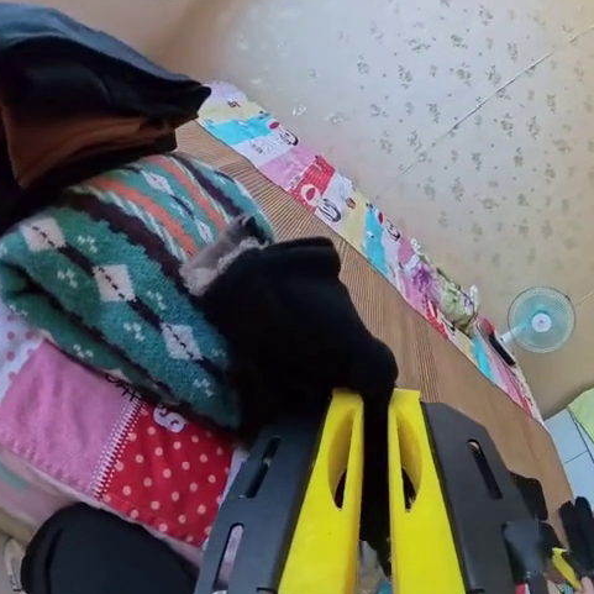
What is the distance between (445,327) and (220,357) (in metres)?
1.255

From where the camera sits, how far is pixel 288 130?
1.795 metres

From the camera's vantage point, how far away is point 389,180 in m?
1.826

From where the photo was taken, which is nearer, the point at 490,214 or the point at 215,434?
the point at 215,434

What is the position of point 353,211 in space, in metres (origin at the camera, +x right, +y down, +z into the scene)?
(0.242, -0.390, 1.582)

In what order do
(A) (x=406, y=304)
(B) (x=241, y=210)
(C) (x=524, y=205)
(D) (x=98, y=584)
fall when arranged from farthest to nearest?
(C) (x=524, y=205)
(A) (x=406, y=304)
(B) (x=241, y=210)
(D) (x=98, y=584)

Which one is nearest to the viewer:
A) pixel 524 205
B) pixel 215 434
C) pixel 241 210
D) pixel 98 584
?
pixel 98 584

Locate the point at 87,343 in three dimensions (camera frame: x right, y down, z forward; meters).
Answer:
(-0.211, 0.033, 0.323)

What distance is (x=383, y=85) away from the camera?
1639 mm

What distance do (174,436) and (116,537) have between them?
0.390 ft

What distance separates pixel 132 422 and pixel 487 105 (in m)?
1.994

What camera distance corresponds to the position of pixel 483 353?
1507mm

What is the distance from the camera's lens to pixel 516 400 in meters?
1.350

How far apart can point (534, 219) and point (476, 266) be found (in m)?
0.449

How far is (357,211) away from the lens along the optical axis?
5.293 ft

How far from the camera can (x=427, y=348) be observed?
3.472ft

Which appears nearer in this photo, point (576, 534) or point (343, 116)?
point (576, 534)

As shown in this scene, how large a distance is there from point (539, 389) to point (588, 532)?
1688 millimetres

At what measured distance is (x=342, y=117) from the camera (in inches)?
68.87

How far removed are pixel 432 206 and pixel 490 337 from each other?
82.9 centimetres

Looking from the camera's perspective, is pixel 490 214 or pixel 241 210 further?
pixel 490 214

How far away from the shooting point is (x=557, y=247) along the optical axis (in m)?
1.731

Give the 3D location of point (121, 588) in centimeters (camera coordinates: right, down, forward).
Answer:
(-17.7, 23.7, 22.4)
